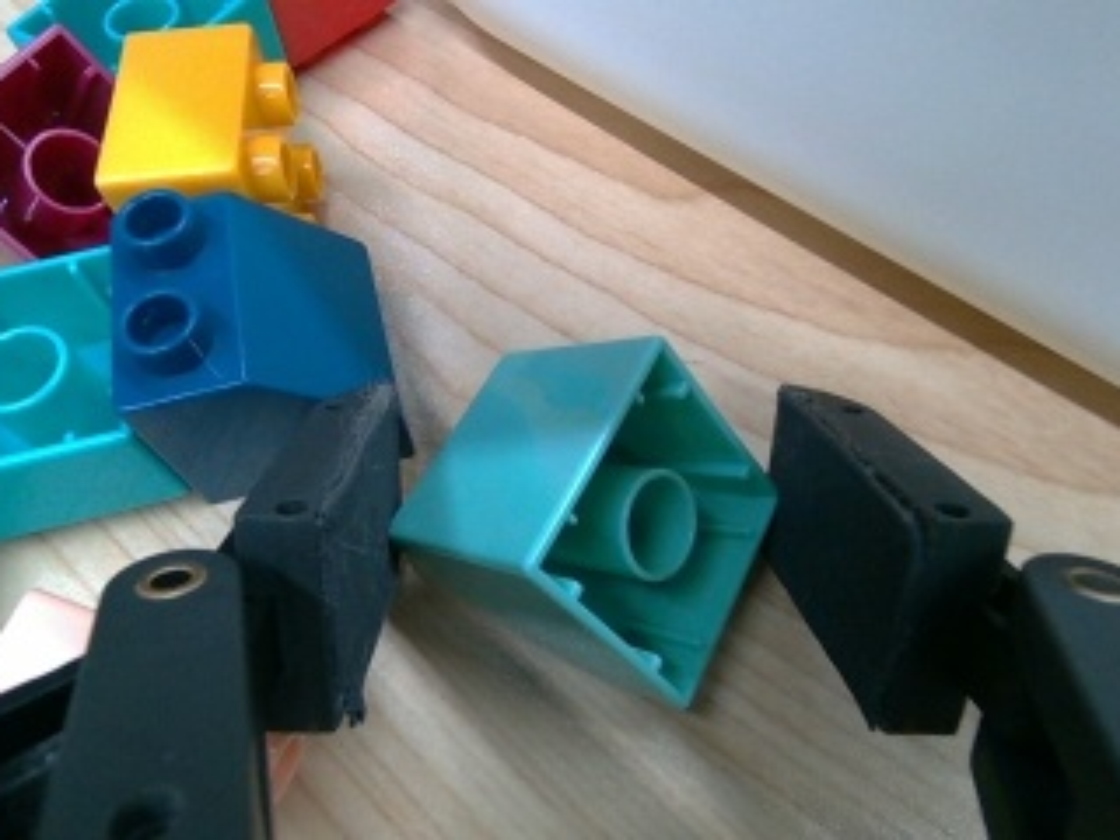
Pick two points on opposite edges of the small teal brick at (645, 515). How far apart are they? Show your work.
True span ≈ 3.8 cm
Edges: (470, 411), (746, 576)
Span in pixels = √((746 − 470)² + (576 − 411)²) = 322 px
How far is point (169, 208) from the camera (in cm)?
9.7
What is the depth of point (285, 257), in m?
0.102
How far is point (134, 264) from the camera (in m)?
0.095
